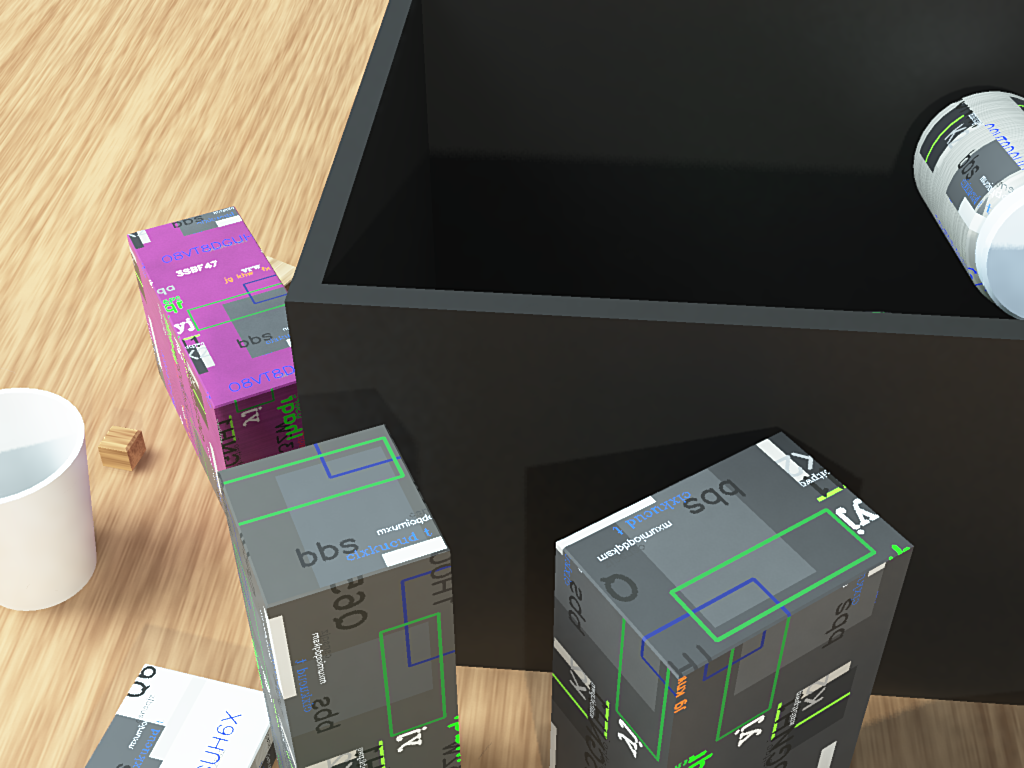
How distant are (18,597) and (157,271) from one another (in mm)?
183

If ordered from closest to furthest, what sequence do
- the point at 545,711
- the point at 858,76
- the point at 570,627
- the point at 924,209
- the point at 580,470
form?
the point at 570,627 → the point at 580,470 → the point at 545,711 → the point at 858,76 → the point at 924,209

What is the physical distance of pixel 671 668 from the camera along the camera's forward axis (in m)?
0.440

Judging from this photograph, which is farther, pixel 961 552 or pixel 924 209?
pixel 924 209

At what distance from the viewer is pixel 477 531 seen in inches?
23.07

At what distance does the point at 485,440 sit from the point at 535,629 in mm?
123

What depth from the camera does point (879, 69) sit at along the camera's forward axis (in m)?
0.737

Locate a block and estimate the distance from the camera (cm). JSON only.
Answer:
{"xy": [122, 448], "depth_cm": 74.0}

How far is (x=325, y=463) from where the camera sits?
1.571 ft

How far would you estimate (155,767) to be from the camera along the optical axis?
1.902ft

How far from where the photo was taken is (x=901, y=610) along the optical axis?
0.596 meters

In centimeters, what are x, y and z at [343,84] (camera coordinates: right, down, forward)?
(-13.5, -24.1, 107.9)

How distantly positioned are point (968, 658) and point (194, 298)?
1.378 ft

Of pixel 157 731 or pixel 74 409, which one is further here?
pixel 74 409

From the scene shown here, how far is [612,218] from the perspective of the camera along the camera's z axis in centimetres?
81.7

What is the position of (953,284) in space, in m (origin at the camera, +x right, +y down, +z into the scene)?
(0.272, -0.061, 0.827)

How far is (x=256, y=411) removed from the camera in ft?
2.135

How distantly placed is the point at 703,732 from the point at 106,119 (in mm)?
758
